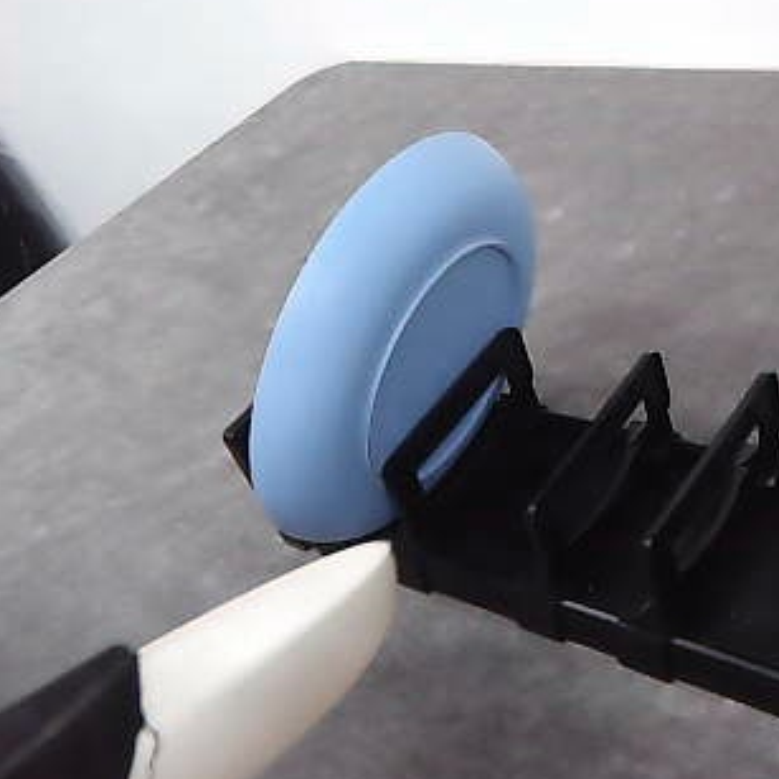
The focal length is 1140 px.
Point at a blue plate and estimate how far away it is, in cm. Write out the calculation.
Position in the image: (397, 331)
Edges: (267, 513), (503, 158)
Apparent size = sqrt((503 - 267)^2 + (513 - 158)^2) = 426 px
Physical size: about 18.4 cm
Distance = focal length * physical size / apparent size = 1140 * 18.4 / 426 = 49.2 cm
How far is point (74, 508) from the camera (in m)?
0.68
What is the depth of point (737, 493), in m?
0.49
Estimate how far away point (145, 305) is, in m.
0.85
